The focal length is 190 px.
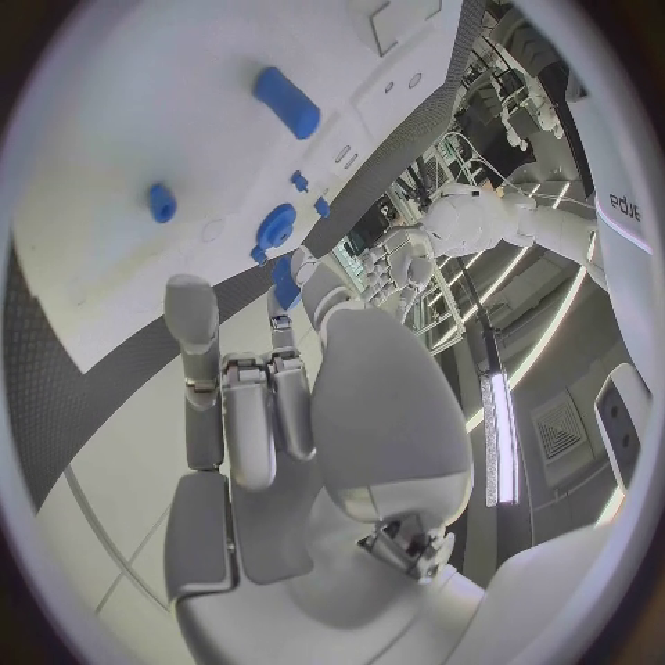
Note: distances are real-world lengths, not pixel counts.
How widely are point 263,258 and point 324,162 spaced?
0.127 m

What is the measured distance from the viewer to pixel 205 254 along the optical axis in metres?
0.159

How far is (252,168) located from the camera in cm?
12.0

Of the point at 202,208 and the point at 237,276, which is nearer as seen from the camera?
the point at 202,208

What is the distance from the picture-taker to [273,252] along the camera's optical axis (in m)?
0.297

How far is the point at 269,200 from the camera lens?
0.585 feet

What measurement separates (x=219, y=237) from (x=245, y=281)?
0.499 ft

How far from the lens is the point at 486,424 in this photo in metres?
0.476

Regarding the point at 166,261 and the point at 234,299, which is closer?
the point at 166,261

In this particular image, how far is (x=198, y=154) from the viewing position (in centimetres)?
7.4

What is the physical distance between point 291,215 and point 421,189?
704mm

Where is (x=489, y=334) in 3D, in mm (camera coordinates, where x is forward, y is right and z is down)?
(567, 637, 5)

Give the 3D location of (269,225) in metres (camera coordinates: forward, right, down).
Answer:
(0.205, -0.067, -0.103)

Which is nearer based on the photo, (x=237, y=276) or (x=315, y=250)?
(x=237, y=276)

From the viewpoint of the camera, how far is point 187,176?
7.9cm

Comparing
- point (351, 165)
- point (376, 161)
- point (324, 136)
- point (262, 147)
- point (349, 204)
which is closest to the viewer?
point (262, 147)

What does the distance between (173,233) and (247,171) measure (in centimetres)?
6.7

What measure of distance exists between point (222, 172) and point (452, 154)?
446.9 centimetres

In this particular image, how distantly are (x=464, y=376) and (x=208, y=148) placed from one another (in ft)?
10.479

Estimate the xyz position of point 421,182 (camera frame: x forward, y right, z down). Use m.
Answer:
(0.630, 0.401, -0.505)

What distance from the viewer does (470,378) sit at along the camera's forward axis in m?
2.253

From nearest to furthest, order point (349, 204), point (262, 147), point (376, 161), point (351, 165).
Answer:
point (262, 147)
point (351, 165)
point (376, 161)
point (349, 204)

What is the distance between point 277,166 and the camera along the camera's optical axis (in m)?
0.143
